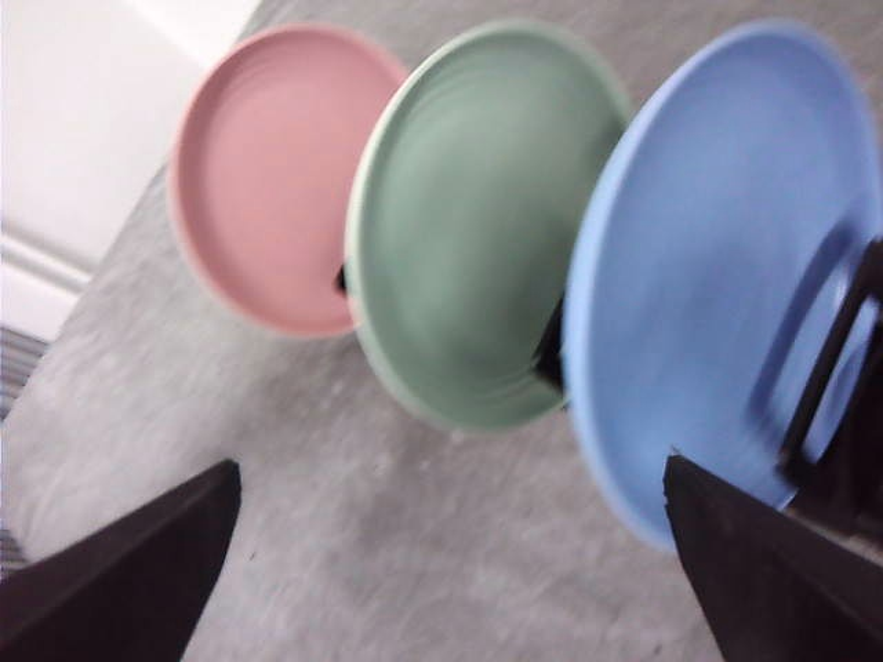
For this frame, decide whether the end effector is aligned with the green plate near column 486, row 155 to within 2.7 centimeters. No.
